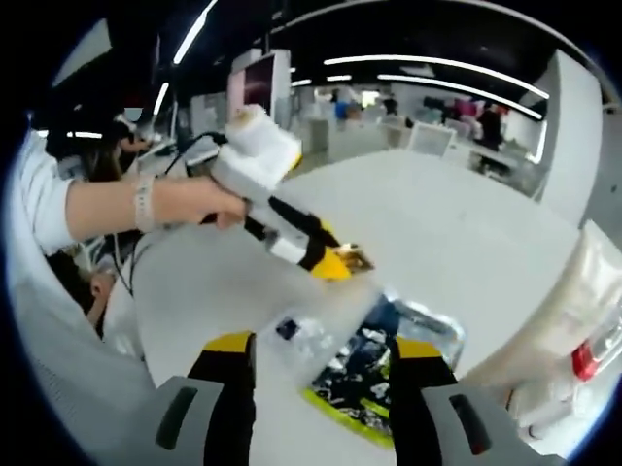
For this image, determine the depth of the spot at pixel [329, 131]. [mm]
Approximately 2734 mm.
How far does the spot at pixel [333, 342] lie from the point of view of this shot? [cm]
It's roughly 19.3 cm from the lens.
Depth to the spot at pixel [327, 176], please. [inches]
The depth is 22.6 in.
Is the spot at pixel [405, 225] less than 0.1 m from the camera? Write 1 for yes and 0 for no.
0
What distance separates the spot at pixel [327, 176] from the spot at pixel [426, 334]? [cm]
Around 49.4 cm.
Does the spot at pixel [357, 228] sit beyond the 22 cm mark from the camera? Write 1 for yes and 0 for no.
1
